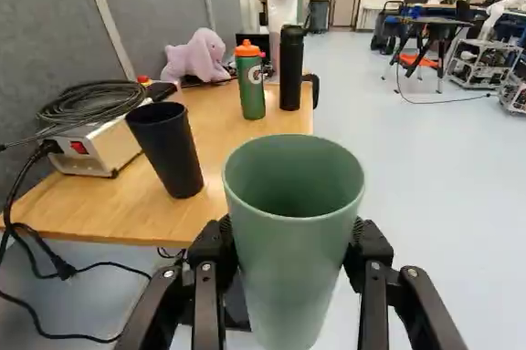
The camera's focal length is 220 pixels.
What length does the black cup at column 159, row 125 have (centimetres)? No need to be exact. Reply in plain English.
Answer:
18 centimeters, roughly.
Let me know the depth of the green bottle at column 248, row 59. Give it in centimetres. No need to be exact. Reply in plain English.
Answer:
Estimated at 59 centimeters.
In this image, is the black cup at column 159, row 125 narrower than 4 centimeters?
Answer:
no
